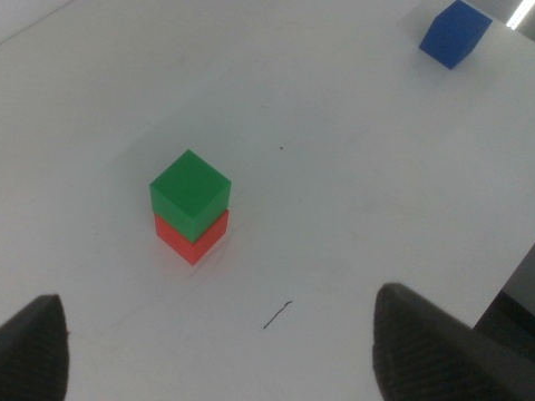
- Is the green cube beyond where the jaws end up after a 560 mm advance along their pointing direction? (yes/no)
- No.
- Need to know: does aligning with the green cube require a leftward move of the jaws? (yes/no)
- Yes.
